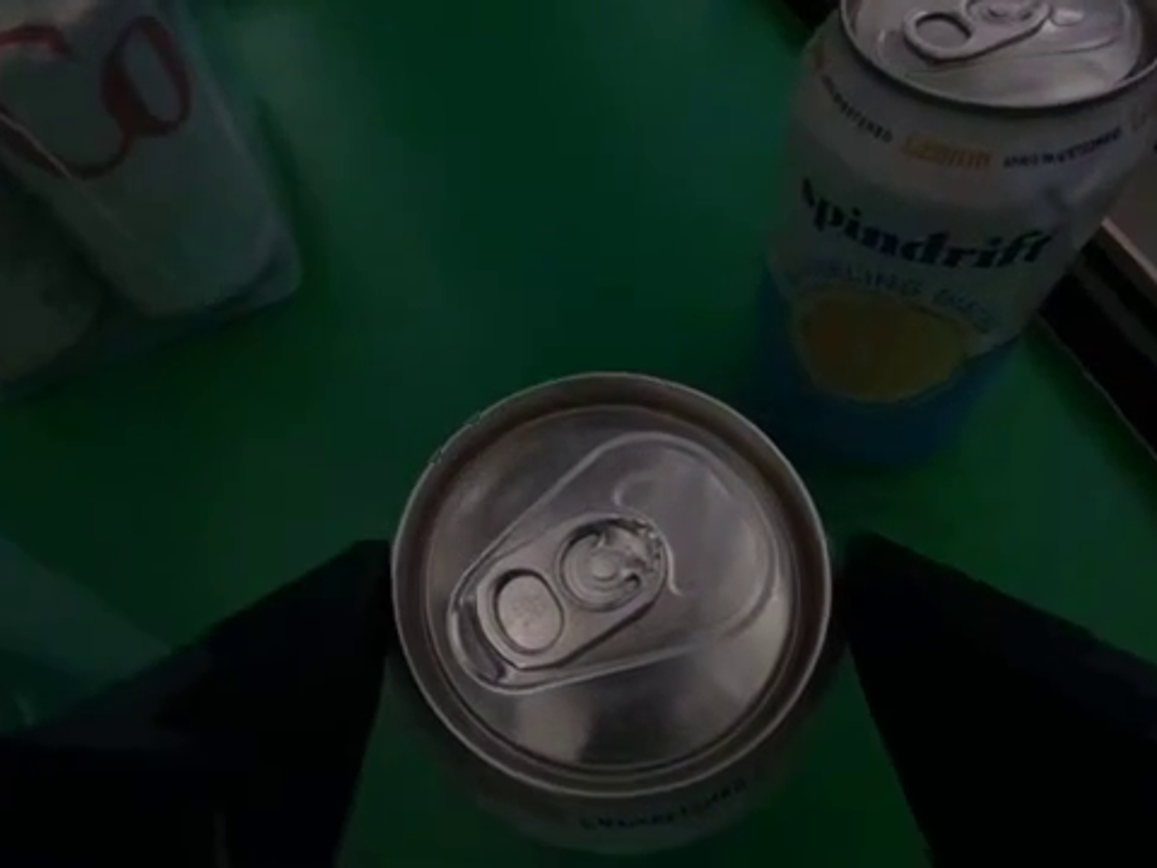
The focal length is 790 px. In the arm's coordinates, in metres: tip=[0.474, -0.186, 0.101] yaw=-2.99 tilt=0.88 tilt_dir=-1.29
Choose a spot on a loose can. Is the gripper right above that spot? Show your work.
Loose can: at (608, 591)
Spot straight below the gripper: (600, 571)
Error right in the picture ≈ 0.001 m
Error up in the picture ≈ -0.003 m
Picture right, in the arm's axes = (cos(yaw), sin(yaw)) = (cos(-2.99), sin(-2.99)) = (-0.989, -0.151)
Picture up, in the arm's axes = (-sin(yaw), cos(yaw)) = (0.151, -0.989)
Move = error right × picture right + error up × picture up = 0.001 × (-0.989, -0.151) + (-0.003) × (0.151, -0.989) = (-0.001, 0.003) m
New position = tip + move = (0.474, -0.186) + (-0.001, 0.003) = (0.473, -0.183) m
Length of the move = √((-0.001)² + 0.003²) = 0.003 m
Lined up (within 0.02 m)? 0.003 < 0.02, so yes
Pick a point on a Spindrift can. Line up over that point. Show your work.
Spindrift can: at (953, 203)
Spot straight below the gripper: (600, 571)
Error right in the picture ≈ 0.065 m
Error up in the picture ≈ 0.068 m
Picture right, in the arm's axes = (cos(yaw), sin(yaw)) = (cos(-2.99), sin(-2.99)) = (-0.989, -0.151)
Picture up, in the arm's axes = (-sin(yaw), cos(yaw)) = (0.151, -0.989)
Move = error right × picture right + error up × picture up = 0.065 × (-0.989, -0.151) + 0.068 × (0.151, -0.989) = (-0.054, -0.077) m
New position = tip + move = (0.474, -0.186) + (-0.054, -0.077) = (0.420, -0.263) m
Length of the move = √((-0.054)² + (-0.077)²) = 0.094 m
Lined up before moving (within 0.02 m)? 0.094 ≥ 0.02, so no
